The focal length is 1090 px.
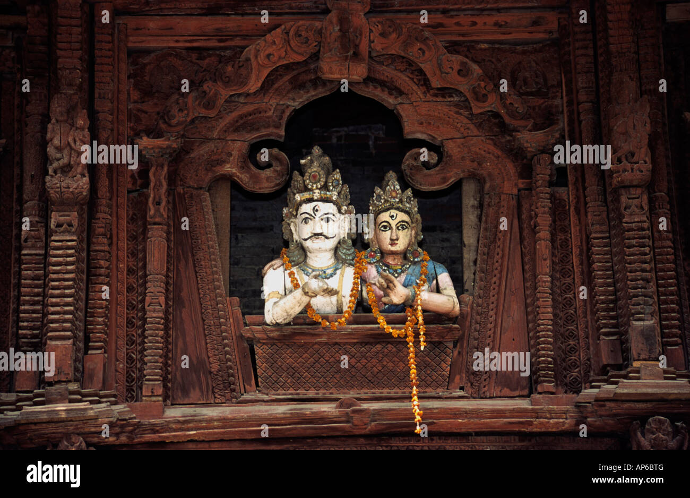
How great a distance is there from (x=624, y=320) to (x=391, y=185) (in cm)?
187

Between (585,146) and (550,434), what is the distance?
1.96 metres

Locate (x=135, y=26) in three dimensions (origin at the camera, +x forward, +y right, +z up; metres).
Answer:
(7.73, -1.48, 1.58)

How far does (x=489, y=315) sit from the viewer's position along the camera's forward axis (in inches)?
295

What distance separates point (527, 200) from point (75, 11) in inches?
134

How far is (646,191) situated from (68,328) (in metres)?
3.87

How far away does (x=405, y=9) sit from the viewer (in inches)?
305

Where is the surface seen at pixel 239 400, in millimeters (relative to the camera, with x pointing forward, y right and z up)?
(7414, -720, -1026)

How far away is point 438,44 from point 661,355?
2.60m

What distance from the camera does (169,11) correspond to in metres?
7.73

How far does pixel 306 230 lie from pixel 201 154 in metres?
0.93

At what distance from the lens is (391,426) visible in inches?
280

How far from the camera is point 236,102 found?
304 inches

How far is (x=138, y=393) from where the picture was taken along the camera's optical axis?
733 cm

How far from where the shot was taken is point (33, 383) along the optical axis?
23.1 feet

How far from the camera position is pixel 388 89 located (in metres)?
7.80

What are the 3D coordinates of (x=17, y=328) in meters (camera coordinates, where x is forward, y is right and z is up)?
(7.25, -2.18, -0.53)

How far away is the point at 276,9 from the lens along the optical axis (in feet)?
25.3
